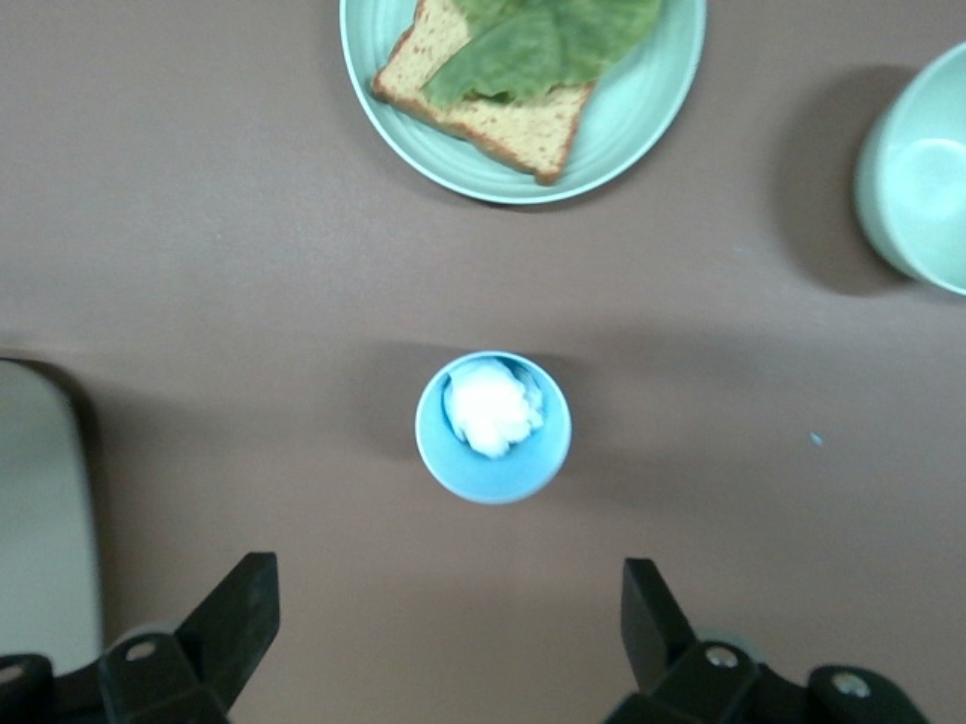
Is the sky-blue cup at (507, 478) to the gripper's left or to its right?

Right

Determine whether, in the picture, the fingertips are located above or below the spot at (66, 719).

Above

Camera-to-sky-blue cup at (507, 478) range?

12.6 inches

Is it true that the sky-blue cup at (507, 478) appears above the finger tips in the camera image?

Yes

